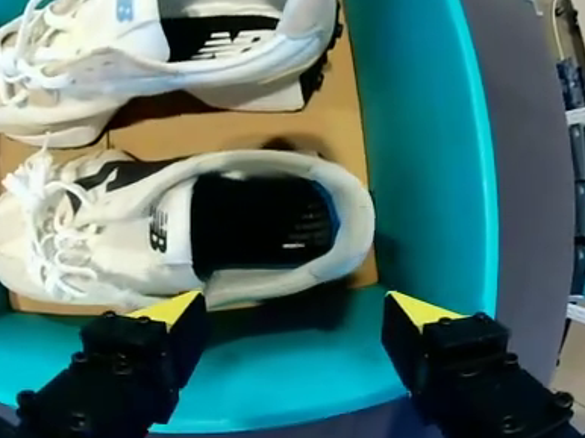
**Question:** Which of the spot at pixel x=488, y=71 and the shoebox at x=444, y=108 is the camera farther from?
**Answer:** the spot at pixel x=488, y=71

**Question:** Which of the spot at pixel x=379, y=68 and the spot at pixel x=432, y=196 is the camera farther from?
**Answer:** the spot at pixel x=379, y=68

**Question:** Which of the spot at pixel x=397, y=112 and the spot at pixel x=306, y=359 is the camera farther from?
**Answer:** the spot at pixel x=397, y=112

